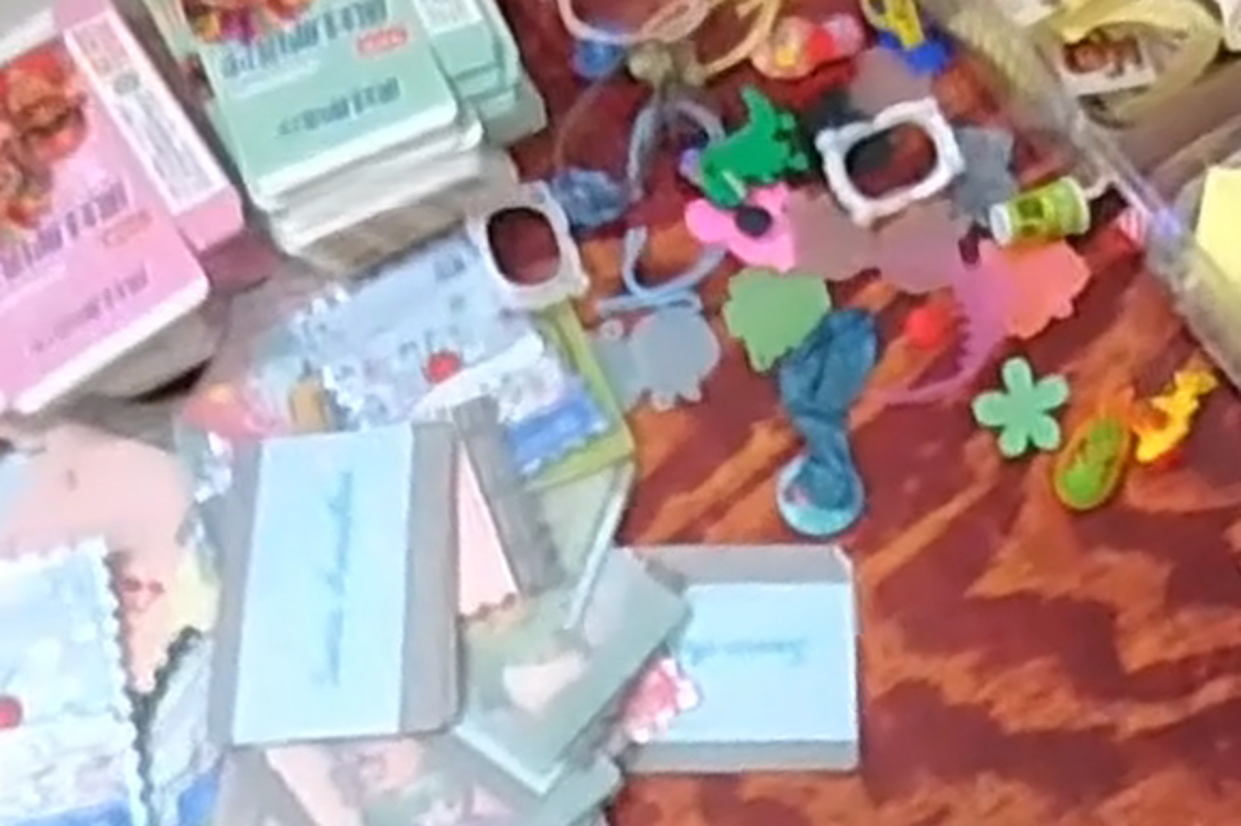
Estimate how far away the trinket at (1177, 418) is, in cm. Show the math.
Endpoints: (1133, 446), (1218, 377)
True size ≈ 3.2 cm
Size in the image = sqrt((1218 - 1133)^2 + (446 - 377)^2) = 109 px
Focal length ≈ 1600 px
Depth = focal length * true size / size in the image = 1600 * 3.2 / 109 = 47.0 cm
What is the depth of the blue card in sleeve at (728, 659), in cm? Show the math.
Endpoints: (624, 717), (861, 717)
True size ≈ 6.6 cm
Size in the image = 861 - 624 = 237 px
Depth = focal length * true size / size in the image = 1600 * 6.6 / 237 = 44.6 cm
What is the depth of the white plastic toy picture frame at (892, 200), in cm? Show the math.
Endpoints: (826, 187), (957, 138)
True size ≈ 4.4 cm
Size in the image = sqrt((957 - 826)^2 + (187 - 138)^2) = 140 px
Depth = focal length * true size / size in the image = 1600 * 4.4 / 140 = 50.3 cm
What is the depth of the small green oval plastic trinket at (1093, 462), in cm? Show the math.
Endpoints: (1093, 416), (1092, 511)
True size ≈ 2.8 cm
Size in the image = sqrt((1093 - 1092)^2 + (511 - 416)^2) = 95 px
Depth = focal length * true size / size in the image = 1600 * 2.8 / 95 = 47.2 cm
